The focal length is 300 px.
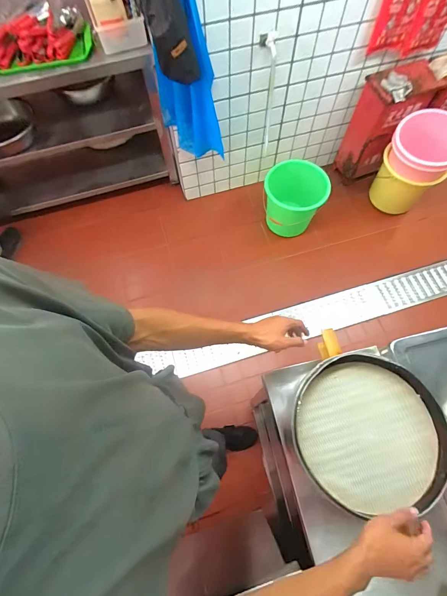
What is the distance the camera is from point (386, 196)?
66.32 inches

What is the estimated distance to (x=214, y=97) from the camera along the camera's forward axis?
138.1cm

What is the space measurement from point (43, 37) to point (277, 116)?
3.507 feet

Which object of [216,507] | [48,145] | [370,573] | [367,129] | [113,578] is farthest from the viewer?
[367,129]

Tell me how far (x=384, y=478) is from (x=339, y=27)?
169.2cm

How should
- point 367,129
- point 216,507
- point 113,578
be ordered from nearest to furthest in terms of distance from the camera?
point 113,578 → point 216,507 → point 367,129

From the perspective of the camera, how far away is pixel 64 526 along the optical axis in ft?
0.626

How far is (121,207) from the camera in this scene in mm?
1841

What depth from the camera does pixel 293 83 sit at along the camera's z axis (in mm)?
1444

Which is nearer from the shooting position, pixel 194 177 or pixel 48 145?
pixel 48 145

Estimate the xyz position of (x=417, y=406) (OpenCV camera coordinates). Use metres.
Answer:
(0.391, 0.218, 0.597)

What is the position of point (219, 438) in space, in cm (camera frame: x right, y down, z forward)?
(-1.6, 54.6, 115.2)

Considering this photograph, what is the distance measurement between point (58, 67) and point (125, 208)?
76.5 centimetres

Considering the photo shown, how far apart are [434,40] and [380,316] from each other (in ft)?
4.526

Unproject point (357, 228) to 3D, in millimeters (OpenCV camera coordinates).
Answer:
(797, -413, 1767)

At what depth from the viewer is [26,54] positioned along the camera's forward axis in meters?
1.156

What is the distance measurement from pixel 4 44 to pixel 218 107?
2.837ft

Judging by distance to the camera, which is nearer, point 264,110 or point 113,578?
point 113,578

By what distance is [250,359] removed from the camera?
5.071 feet

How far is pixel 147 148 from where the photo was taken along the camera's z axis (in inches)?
67.38

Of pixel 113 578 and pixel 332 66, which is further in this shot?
pixel 332 66

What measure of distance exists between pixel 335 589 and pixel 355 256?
1691mm

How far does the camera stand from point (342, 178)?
1929 mm
